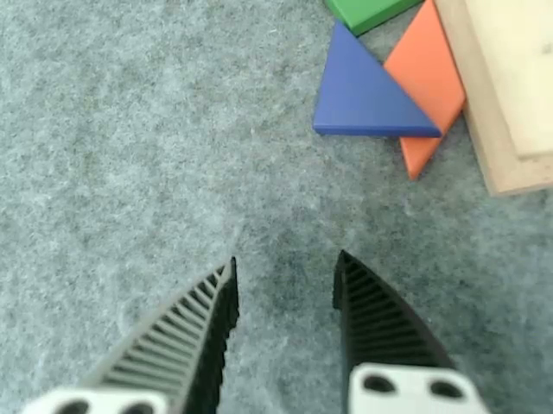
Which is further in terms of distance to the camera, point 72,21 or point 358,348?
point 72,21

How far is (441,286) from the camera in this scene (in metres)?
0.14

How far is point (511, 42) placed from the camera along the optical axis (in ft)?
0.47

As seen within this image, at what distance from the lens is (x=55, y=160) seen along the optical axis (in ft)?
0.57

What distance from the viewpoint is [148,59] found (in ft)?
0.58

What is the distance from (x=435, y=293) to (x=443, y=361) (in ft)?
0.22

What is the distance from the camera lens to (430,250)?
14.4 centimetres

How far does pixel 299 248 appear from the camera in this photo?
0.497 ft

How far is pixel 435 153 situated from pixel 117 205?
130 mm

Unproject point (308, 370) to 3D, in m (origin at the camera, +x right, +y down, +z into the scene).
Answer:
(0.015, 0.061, 0.144)

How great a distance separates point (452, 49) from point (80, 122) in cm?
15.8

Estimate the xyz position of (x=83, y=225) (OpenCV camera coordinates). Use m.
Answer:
(-0.077, 0.010, 0.166)

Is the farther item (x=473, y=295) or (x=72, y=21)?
(x=72, y=21)

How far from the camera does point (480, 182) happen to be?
0.14 meters

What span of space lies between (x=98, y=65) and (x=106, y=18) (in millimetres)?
25

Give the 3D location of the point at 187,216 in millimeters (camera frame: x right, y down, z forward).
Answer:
(-33, 6, 161)

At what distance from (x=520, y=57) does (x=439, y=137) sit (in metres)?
0.04

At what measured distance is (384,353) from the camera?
0.08 meters

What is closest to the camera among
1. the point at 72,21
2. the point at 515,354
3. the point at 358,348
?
the point at 358,348

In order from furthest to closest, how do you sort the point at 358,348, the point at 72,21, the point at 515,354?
1. the point at 72,21
2. the point at 515,354
3. the point at 358,348

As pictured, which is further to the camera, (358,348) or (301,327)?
(301,327)

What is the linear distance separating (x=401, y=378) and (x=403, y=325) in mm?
20

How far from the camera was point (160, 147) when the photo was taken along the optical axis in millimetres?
167
